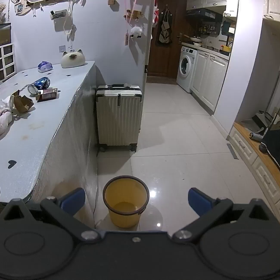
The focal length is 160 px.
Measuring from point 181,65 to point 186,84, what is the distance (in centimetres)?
43.3

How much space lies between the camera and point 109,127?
1.279 m

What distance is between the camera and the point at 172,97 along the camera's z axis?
2.550 m

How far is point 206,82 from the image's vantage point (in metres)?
2.134

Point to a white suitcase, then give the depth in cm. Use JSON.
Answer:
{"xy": [118, 116], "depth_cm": 122.5}

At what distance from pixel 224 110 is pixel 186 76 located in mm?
1266

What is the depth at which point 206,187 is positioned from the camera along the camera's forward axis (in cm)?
117.9

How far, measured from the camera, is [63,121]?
1.398 feet

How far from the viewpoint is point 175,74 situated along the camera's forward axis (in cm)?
330.6

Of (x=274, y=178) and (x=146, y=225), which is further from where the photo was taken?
(x=274, y=178)

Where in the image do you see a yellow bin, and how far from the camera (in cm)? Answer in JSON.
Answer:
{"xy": [126, 200], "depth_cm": 102.0}

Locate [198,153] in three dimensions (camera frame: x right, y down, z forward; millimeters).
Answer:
(577, 129, 1502)

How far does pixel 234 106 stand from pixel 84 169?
1666mm

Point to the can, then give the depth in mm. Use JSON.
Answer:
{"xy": [40, 84], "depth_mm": 555}

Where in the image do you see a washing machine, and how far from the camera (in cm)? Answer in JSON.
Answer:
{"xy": [186, 69], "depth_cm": 267.4}

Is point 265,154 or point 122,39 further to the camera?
point 265,154

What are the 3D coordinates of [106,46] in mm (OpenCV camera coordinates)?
(-251, -728, 1073)

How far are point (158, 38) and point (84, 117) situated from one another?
9.556 feet

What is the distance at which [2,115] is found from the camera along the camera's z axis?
34.9 centimetres

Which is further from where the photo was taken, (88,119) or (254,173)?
(254,173)

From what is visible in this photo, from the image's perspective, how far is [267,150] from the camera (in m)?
1.182
